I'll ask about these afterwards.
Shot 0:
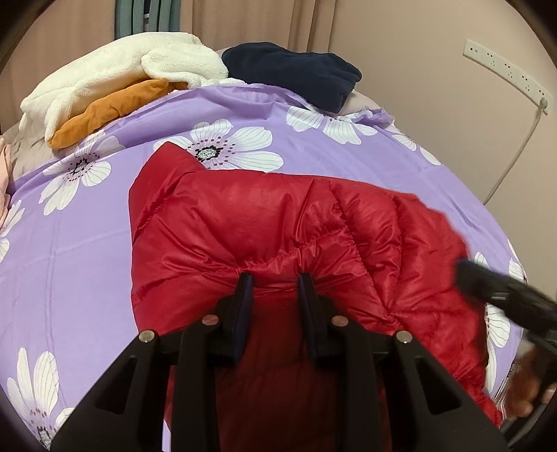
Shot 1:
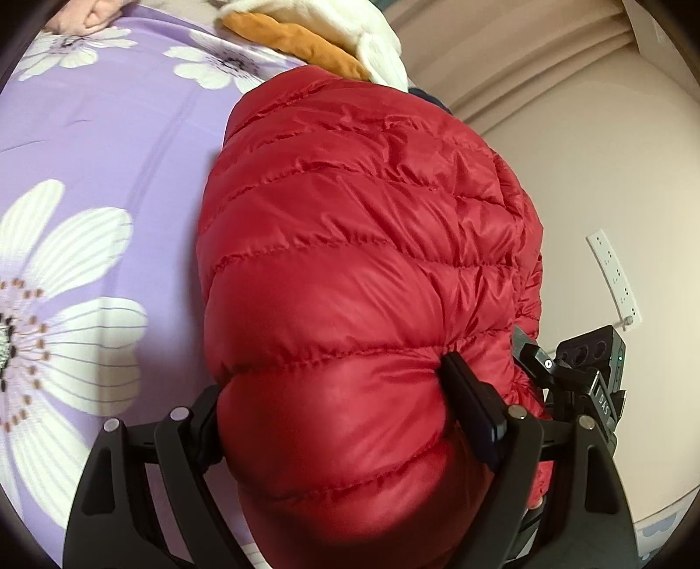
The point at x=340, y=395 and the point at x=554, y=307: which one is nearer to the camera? point at x=340, y=395
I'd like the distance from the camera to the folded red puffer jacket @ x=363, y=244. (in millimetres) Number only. 83
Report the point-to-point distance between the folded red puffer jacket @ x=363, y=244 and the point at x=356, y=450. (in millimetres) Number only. 61
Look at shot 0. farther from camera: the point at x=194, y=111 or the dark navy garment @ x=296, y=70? dark navy garment @ x=296, y=70
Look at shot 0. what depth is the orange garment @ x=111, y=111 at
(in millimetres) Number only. 299
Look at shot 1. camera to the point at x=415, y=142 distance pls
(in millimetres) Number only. 101
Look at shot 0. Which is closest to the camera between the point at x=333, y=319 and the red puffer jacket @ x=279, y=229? point at x=333, y=319
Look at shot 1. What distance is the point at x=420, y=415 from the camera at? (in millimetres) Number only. 79
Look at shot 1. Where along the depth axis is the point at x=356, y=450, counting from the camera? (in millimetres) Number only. 64
